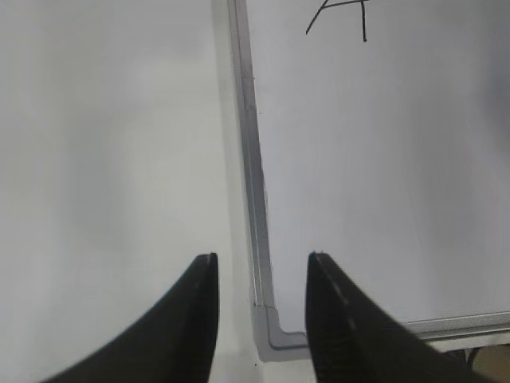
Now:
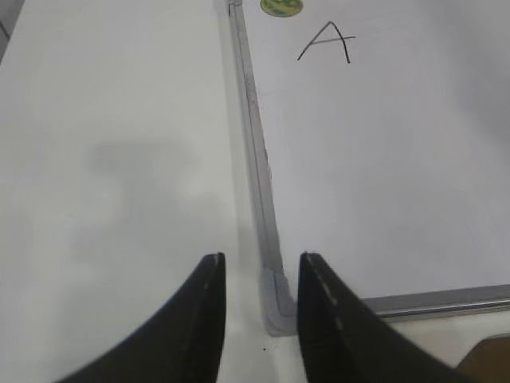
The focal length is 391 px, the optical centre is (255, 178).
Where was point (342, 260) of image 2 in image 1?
hidden
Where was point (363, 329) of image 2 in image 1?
on the gripper
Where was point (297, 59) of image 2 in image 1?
[306, 31]
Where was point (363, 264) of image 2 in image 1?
hidden
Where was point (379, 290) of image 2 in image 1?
hidden
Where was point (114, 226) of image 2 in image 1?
[110, 250]
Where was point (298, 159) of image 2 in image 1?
[296, 176]
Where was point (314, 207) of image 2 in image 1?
[308, 234]
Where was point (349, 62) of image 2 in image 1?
[365, 39]
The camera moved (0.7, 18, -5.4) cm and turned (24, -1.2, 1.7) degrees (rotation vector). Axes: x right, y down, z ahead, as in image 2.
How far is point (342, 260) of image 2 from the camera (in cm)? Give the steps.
In image 1: hidden, so can't triangulate
Estimated depth ≈ 36.3 cm
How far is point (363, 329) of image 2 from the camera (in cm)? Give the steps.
In image 1: it moves with the camera, so can't triangulate
Estimated depth ≈ 7.8 cm
